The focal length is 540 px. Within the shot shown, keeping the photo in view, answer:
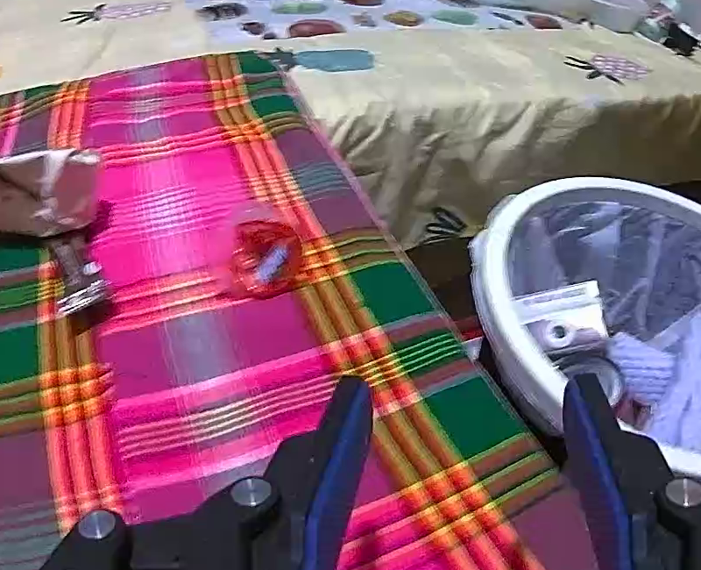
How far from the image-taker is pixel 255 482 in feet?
0.283

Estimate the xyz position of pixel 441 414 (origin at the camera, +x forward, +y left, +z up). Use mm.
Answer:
(220, -37, -54)

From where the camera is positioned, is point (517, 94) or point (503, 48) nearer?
point (517, 94)

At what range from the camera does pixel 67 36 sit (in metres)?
0.689

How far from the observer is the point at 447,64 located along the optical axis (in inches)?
27.38

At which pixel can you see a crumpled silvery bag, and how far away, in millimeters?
[27, 189], 245 millimeters

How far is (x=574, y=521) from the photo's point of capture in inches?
7.28

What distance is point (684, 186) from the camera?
0.947 meters

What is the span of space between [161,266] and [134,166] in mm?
98

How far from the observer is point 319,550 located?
78 mm

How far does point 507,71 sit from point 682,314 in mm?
469

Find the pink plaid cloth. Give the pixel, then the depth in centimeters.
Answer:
[167,435], 20.2 centimeters

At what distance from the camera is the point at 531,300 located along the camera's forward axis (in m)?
0.288

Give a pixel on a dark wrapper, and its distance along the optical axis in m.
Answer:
(80, 273), 0.239 m

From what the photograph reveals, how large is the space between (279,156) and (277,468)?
0.928 feet

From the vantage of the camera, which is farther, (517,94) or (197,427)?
(517,94)

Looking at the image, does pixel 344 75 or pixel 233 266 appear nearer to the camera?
pixel 233 266

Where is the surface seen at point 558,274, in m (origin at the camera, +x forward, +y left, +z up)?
(0.387, -0.156, 0.007)

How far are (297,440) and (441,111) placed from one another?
57.7 centimetres

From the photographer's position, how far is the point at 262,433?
0.681 feet

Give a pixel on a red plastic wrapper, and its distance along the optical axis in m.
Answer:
(265, 255), 0.257 m
